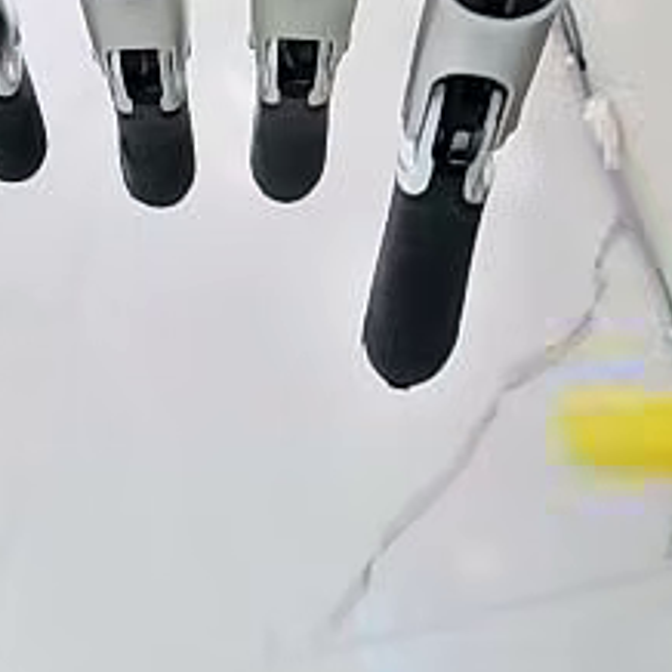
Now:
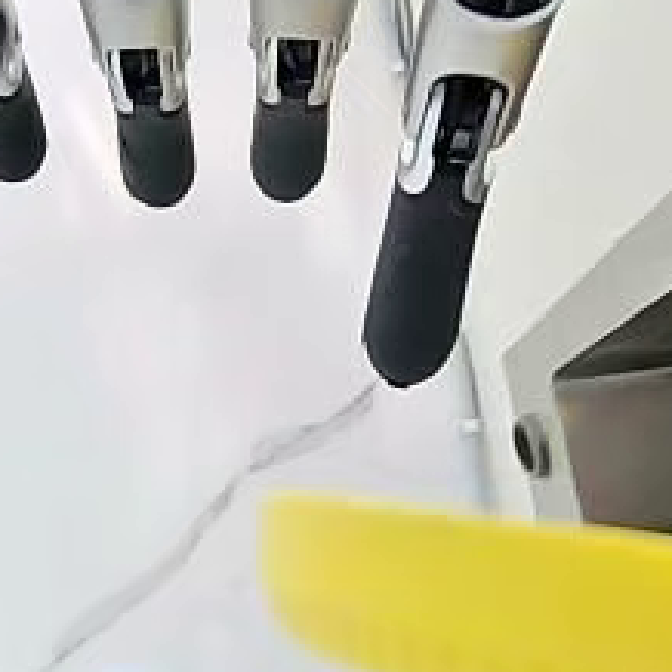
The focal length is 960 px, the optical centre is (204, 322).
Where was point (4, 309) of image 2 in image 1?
[298, 299]
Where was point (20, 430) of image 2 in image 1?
[325, 384]
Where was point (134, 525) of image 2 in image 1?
[423, 441]
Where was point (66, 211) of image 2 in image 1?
[330, 218]
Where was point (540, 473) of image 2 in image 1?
out of view
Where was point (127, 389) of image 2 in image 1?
hidden
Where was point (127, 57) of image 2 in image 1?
on the gripper
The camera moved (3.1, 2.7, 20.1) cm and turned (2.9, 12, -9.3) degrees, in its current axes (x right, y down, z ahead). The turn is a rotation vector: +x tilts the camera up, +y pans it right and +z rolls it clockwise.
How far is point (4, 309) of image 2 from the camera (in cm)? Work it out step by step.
Same point in image 1: (298, 299)
Lens distortion: small
Corrected for the turn = (298, 299) rotated by (-2.9, -12, 9.3) degrees = (96, 347)
Shift in x = 96 − 4 = 92 px
Pixels from centre = 96 − 204 = -108 px
Depth = (focal length × move right − pixels from centre × move ahead) ÷ shift = (960 × 3.1 − (-108) × 20.1) ÷ 92 = (2976 − (-2170.8)) ÷ 92 = 5146.8 ÷ 92 = 55.9 cm
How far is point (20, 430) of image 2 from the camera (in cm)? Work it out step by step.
Same point in image 1: (325, 384)
Lens distortion: small
Corrected for the turn = (325, 384) rotated by (-2.9, -12, 9.3) degrees = (108, 435)
Shift in x = 108 − 20 = 88 px
Pixels from centre = 108 − 204 = -96 px
Depth = (focal length × move right − pixels from centre × move ahead) ÷ shift = (960 × 3.1 − (-96) × 20.1) ÷ 88 = (2976 − (-1929.6)) ÷ 88 = 4905.6 ÷ 88 = 55.7 cm
